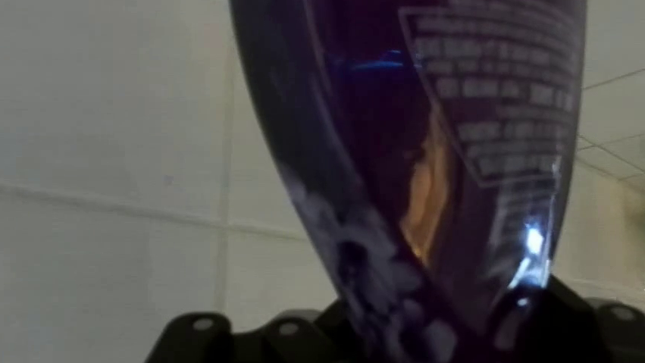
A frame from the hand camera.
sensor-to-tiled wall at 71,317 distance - 20 cm
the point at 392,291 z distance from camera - 10 cm
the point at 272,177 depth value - 28 cm
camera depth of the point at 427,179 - 10 cm
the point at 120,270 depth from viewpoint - 22 cm
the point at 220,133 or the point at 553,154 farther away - the point at 220,133
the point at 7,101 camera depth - 21 cm
